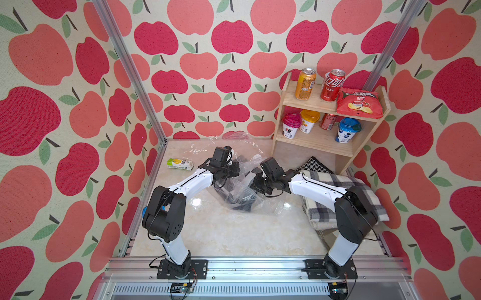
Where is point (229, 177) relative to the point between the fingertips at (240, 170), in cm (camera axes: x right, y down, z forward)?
-4.9, 2.5, -8.7
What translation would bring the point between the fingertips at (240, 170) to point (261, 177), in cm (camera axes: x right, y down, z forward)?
9.8, 2.3, -10.6
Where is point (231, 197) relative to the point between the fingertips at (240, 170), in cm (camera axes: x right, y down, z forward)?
-3.9, 12.1, -8.3
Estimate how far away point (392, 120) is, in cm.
81.9
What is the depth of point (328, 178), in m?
0.94
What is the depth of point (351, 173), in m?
1.12
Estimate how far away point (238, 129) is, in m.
1.22
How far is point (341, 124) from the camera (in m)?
0.87
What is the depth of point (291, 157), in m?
1.15
